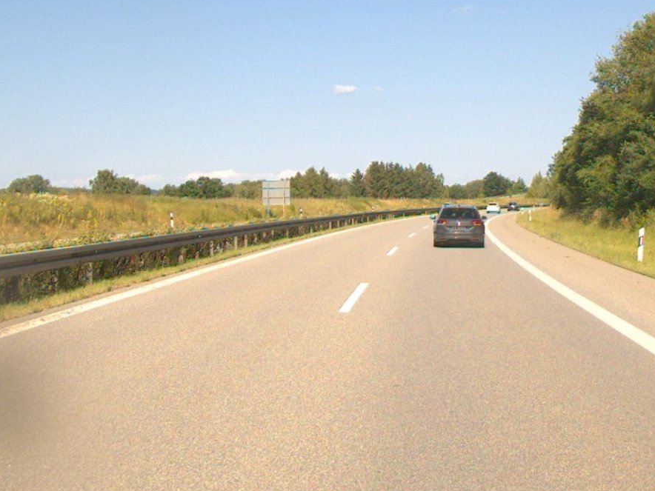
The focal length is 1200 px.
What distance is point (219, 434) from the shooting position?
26.6 ft

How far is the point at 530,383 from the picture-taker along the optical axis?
10.1 metres

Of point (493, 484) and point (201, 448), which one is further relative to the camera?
point (201, 448)

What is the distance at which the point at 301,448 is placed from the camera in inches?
294

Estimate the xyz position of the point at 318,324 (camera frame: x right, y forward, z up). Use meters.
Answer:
(-0.10, 14.91, -0.93)

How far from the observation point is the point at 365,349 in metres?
12.4

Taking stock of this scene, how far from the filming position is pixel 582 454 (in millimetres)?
7255

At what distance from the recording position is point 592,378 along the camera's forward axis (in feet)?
34.2

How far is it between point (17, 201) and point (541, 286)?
5475 centimetres

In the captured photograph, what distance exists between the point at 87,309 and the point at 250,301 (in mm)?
2603

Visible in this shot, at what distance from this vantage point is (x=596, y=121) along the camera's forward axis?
71774 millimetres

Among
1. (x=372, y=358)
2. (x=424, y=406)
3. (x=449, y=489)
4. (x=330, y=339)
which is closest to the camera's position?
(x=449, y=489)

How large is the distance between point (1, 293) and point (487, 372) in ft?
35.2

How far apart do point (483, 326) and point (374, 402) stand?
5.89 m

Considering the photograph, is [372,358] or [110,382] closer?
[110,382]

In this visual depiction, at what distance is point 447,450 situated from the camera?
741cm

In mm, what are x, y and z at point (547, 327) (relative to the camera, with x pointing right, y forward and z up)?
(2709, 14619, -972)

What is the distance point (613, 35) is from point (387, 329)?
5405 centimetres

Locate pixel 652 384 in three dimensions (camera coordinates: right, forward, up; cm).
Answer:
(278, 1009, -114)

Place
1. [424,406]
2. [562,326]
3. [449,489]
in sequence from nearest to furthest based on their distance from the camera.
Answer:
[449,489] < [424,406] < [562,326]

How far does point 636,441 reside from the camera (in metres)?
7.59

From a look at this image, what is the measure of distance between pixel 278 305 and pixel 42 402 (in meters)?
8.33

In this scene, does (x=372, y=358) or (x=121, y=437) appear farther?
(x=372, y=358)
